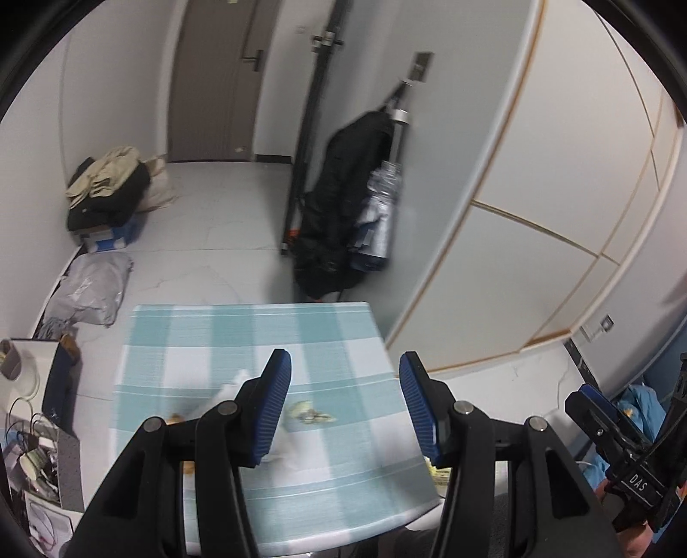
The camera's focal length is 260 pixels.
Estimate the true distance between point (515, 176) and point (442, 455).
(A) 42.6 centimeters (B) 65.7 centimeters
A
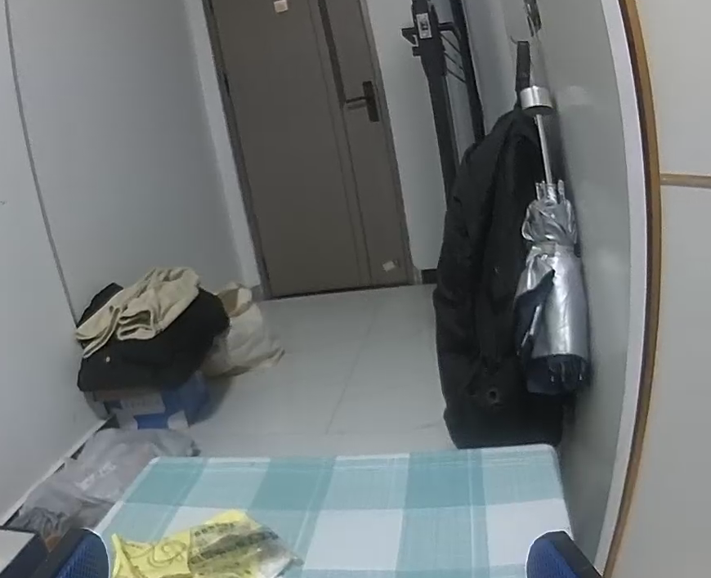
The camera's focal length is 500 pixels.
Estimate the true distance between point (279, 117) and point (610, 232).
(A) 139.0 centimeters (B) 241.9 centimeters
B
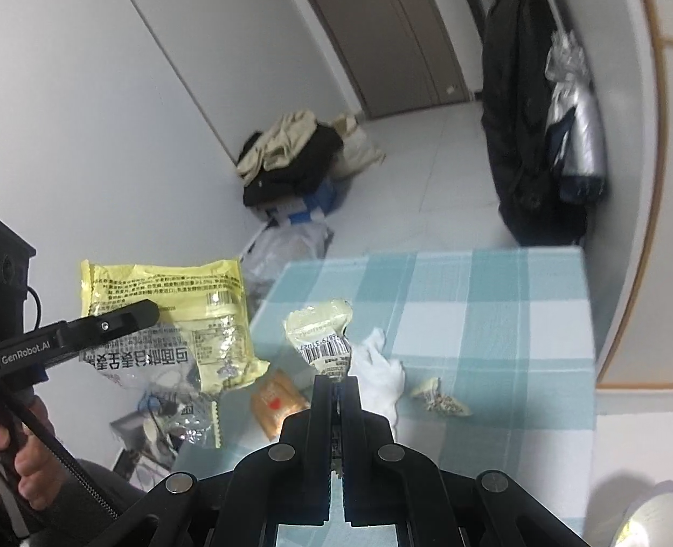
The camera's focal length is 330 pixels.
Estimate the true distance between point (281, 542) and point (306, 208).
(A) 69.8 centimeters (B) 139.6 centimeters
B
